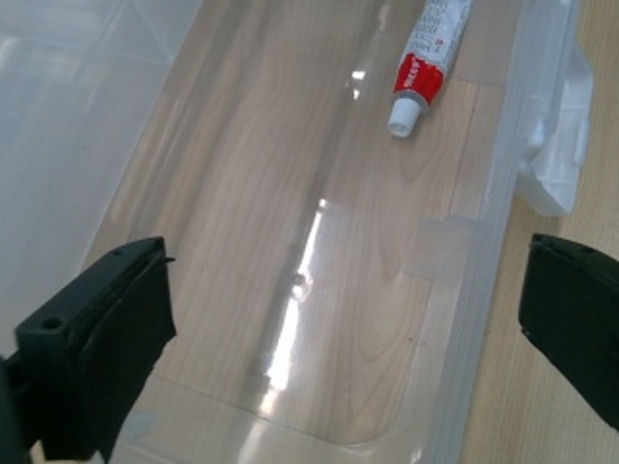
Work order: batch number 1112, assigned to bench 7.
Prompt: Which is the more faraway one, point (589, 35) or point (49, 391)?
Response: Point (589, 35)

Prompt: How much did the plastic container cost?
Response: The photo can't show that.

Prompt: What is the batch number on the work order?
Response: 1112

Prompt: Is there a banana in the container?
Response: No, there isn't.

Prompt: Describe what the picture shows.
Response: A red and white tube with a white cap lies in a clear plastic container on a wood-grain surface, with black gripper fingers at the left and right edges.

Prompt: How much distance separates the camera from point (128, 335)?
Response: 2.9 inches

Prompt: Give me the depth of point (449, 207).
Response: 9.0 inches

